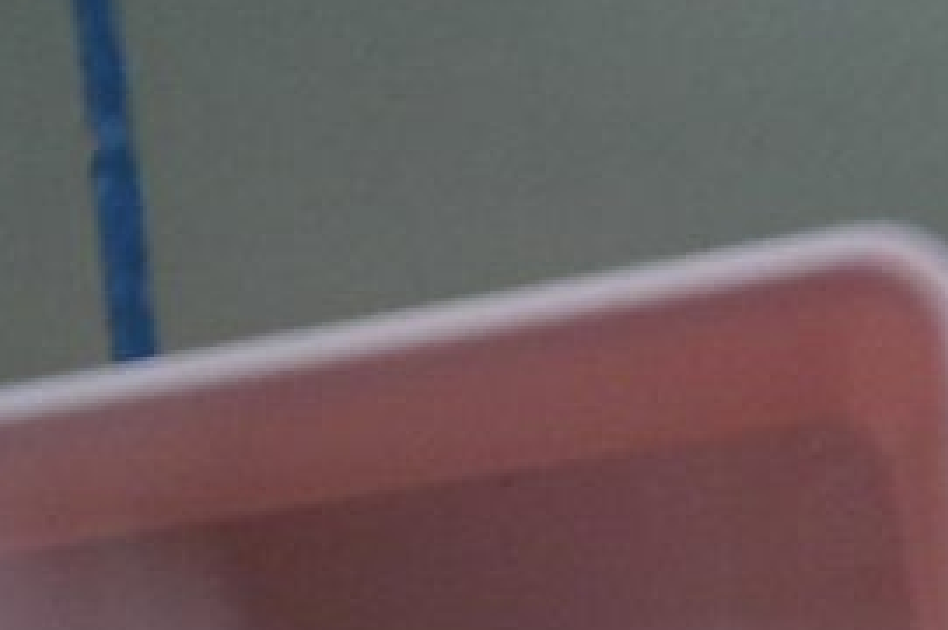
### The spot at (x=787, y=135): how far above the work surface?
0.0 in

